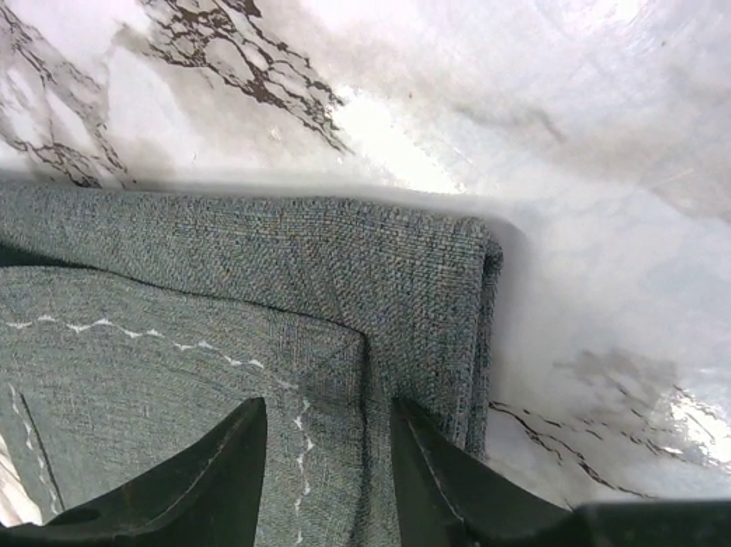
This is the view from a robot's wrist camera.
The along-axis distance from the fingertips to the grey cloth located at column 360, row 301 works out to 1.4 cm.
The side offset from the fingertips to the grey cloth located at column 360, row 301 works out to 0.9 cm to the right.
